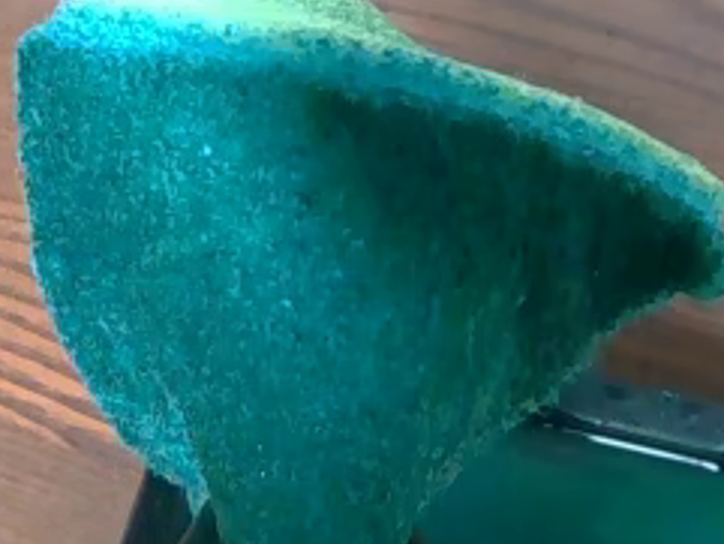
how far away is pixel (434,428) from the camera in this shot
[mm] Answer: 77 millimetres or so.
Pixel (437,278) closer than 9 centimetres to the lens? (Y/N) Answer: Y
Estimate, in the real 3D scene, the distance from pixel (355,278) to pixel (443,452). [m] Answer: Around 0.016 metres.
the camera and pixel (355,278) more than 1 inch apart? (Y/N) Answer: Y
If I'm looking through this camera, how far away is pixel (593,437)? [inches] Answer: I'd say 12.7 inches.
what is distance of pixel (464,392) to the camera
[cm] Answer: 7.7 centimetres from the camera.
